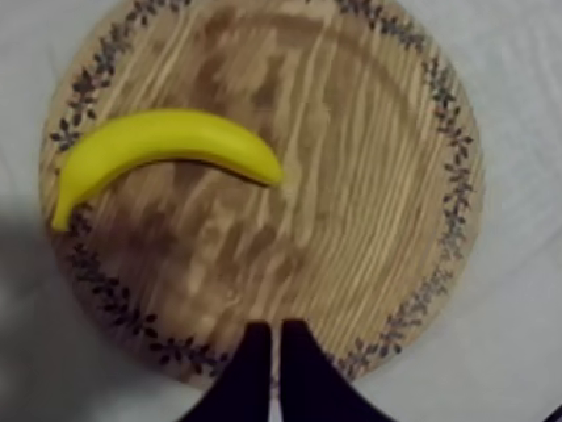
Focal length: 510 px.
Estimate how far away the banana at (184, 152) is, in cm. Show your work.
True span ≈ 12.6 cm
Endpoints: (59, 180), (258, 137)
Span in the image = √((258 - 59)² + (180 - 137)²) = 204 px
Depth = focal length · true span / span in the image = 510 · 12.6 / 204 = 31.5 cm
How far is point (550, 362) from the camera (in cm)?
34.1
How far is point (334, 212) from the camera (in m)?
0.333
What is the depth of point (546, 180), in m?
0.346
